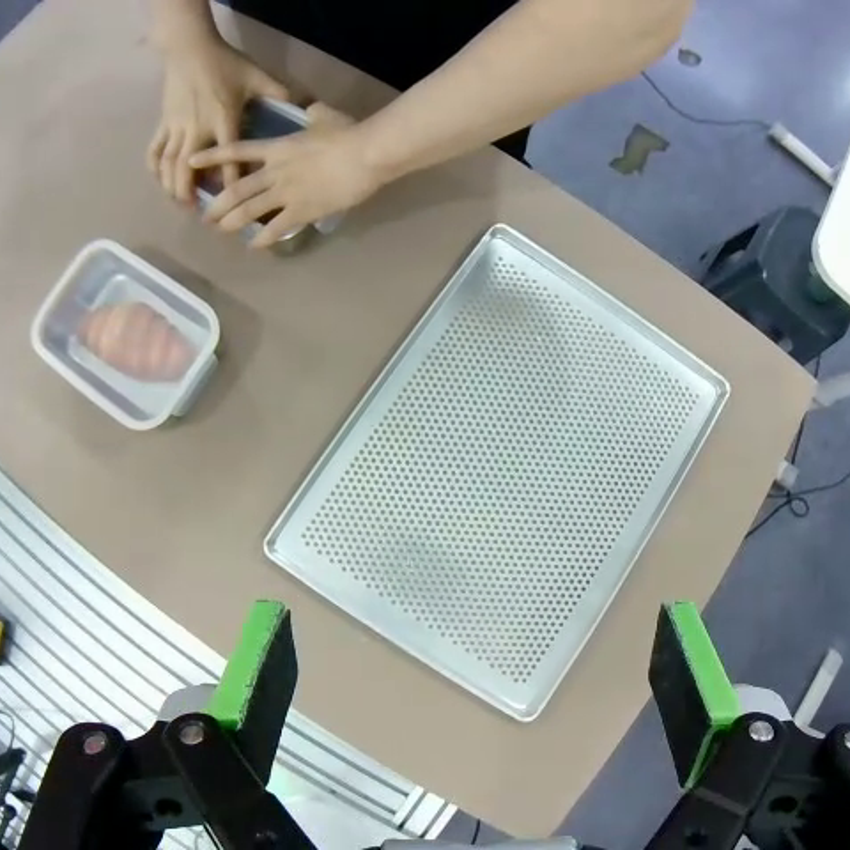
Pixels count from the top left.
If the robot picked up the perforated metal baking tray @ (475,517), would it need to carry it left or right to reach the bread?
Left.
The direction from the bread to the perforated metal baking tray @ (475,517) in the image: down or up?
Down.
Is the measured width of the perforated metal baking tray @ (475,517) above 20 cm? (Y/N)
Y.
